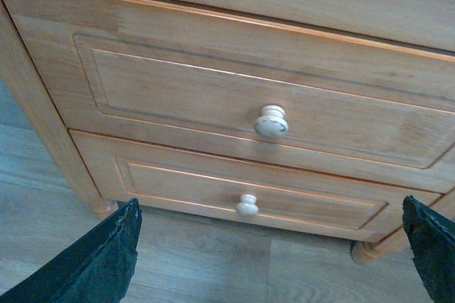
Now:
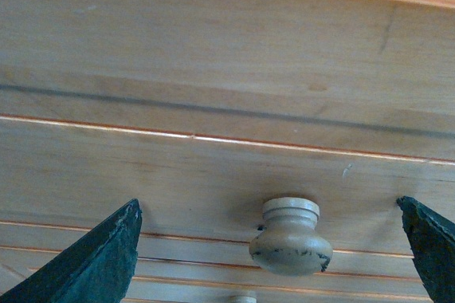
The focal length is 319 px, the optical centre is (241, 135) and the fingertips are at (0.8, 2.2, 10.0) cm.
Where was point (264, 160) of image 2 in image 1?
[261, 85]
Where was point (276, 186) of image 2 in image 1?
[267, 99]
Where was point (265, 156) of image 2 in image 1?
[262, 83]
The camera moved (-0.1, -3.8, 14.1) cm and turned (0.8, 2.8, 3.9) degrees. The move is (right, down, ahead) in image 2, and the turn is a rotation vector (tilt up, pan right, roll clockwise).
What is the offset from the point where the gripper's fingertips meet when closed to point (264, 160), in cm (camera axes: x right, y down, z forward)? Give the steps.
Match in image 1: (261, 85)
Lens distortion: small
Corrected for the turn = (261, 85) rotated by (-0.8, -2.8, -3.9) degrees = (242, 89)
Shift in y = 89 - 160 = -71 px
Pixels from centre = 89 - 135 = -46 px
Depth = (focal length · move down - pixels from centre · move ahead) / shift = (319 · (-3.8) - (-46) · 14.1) / (-71) = (-1212.2 - (-648.6)) / (-71) = -563.6 / (-71) = 7.9 cm
Right of the camera = (x - centre x) · depth / focal length = (264 - 241) · 7.9 / 319 = 0.6 cm
Down from the camera = (y - centre y) · depth / focal length = (160 - 135) · 7.9 / 319 = 0.6 cm
From the fingertips = (right, down, depth) - fingertips = (0.6, 0.6, 7.9) - (0.8, 2.2, 10.0) = (-0.2, -1.6, -2.1) cm
Between the fingers? no
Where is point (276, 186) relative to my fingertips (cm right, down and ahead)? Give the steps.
Match in image 1: (267, 99)
Lens distortion: small
Corrected for the turn = (267, 99) rotated by (-0.8, -2.8, -3.9) degrees = (249, 102)
Shift in y = 102 - 186 = -84 px
Pixels from centre = 102 - 135 = -33 px
Depth = (focal length · move down - pixels from centre · move ahead) / shift = (319 · (-3.8) - (-33) · 14.1) / (-84) = (-1212.2 - (-465.3)) / (-84) = -746.9 / (-84) = 8.9 cm
Right of the camera = (x - centre x) · depth / focal length = (276 - 241) · 8.9 / 319 = 1.0 cm
Down from the camera = (y - centre y) · depth / focal length = (186 - 135) · 8.9 / 319 = 1.4 cm
From the fingertips = (right, down, depth) - fingertips = (1.0, 1.4, 8.9) - (0.8, 2.2, 10.0) = (0.2, -0.8, -1.1) cm
Between the fingers? maybe
